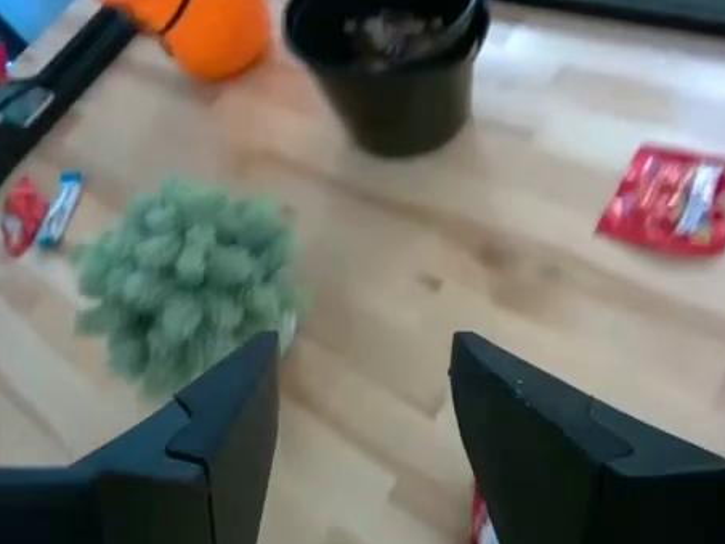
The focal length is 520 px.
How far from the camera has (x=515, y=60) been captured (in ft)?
1.500

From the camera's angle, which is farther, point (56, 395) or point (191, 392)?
point (56, 395)

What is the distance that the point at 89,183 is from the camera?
53.8cm

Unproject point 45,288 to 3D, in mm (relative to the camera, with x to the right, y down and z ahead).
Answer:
(-308, 16, 485)

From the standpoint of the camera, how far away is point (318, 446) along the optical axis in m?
0.350

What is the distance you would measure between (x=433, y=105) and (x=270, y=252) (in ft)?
0.537

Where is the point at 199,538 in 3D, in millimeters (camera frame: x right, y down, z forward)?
(-18, 30, 57)

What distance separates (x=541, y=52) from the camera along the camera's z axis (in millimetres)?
454

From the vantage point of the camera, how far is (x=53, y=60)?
634 mm

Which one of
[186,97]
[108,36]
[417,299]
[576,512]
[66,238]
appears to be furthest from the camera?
[108,36]

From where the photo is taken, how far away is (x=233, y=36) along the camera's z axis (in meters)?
0.501

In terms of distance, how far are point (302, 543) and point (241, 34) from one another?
0.453m

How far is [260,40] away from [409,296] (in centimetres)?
33.1

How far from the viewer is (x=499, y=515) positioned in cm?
8.4

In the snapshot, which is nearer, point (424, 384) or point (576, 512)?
point (576, 512)

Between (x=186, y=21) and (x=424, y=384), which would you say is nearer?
(x=424, y=384)

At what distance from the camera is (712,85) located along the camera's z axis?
0.395 meters

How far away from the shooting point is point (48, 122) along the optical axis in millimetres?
600

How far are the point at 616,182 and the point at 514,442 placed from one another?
1.151 ft

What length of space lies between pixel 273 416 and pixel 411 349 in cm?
27.5

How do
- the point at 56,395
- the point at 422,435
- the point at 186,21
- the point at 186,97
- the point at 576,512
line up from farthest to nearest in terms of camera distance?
the point at 186,97 > the point at 186,21 > the point at 56,395 > the point at 422,435 > the point at 576,512

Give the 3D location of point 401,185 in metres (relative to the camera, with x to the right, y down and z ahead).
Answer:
(0.031, -0.071, 0.429)

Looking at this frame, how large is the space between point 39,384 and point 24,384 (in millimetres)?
17
